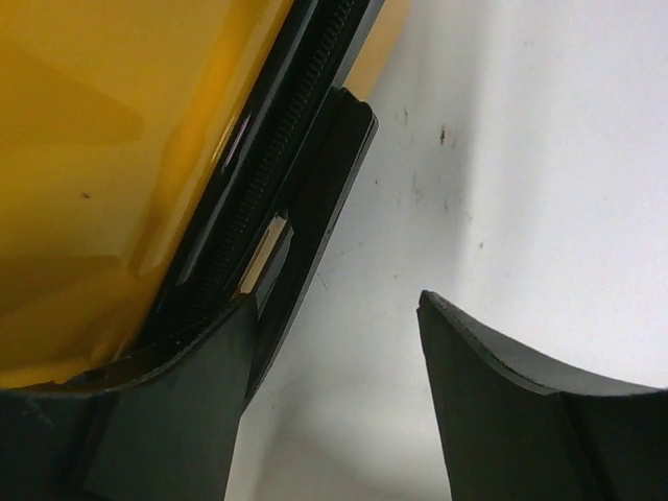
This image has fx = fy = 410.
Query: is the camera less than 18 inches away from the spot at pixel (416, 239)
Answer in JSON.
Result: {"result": true}
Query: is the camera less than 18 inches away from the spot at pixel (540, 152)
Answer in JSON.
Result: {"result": true}
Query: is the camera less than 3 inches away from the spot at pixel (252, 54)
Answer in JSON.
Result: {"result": false}
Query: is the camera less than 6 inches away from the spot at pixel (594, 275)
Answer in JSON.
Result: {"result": false}
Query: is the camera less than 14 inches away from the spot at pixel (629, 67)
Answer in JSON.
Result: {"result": true}
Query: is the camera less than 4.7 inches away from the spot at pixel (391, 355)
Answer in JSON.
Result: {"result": false}
